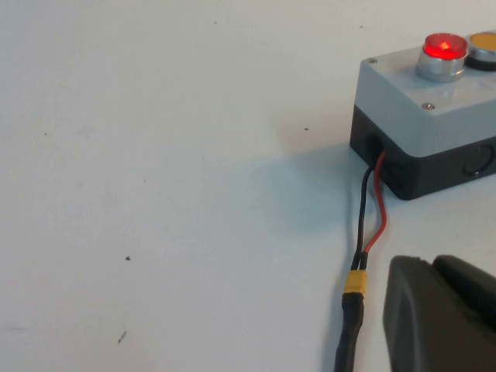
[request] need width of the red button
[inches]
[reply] roughly 0.9 in
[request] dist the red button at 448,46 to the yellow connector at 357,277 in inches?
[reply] roughly 5.6 in
